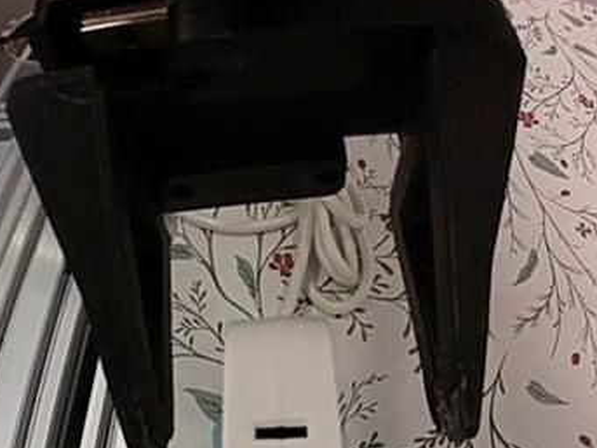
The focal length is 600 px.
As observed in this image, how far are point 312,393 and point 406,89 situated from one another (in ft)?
0.25

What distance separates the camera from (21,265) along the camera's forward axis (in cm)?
32.7

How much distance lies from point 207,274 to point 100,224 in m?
0.23

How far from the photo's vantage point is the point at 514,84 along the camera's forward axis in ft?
0.36

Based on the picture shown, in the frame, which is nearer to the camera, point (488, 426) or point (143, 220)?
point (143, 220)

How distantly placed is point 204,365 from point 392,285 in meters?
0.12

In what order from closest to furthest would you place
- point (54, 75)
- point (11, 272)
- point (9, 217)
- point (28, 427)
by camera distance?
1. point (54, 75)
2. point (28, 427)
3. point (11, 272)
4. point (9, 217)

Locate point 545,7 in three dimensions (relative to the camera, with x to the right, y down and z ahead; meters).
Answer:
(0.259, -0.233, 0.567)

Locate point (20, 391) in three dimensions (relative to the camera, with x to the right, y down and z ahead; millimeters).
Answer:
(-146, 85, 278)

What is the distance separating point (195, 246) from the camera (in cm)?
34.2

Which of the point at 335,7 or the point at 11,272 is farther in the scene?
the point at 11,272

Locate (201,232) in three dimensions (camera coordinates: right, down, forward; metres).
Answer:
(-0.058, 0.005, 0.349)

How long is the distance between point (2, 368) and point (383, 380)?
204mm

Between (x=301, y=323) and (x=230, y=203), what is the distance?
7.8cm

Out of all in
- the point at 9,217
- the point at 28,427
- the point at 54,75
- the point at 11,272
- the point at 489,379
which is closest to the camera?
the point at 54,75

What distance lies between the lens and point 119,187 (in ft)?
0.36

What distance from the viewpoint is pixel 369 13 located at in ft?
0.37

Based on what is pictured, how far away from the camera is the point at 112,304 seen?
0.342 feet

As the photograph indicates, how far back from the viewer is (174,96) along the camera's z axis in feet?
0.41

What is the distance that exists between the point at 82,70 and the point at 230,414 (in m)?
0.07

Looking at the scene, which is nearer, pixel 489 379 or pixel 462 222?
pixel 462 222

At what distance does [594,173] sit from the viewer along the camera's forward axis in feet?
1.34

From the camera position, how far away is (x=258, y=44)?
113mm
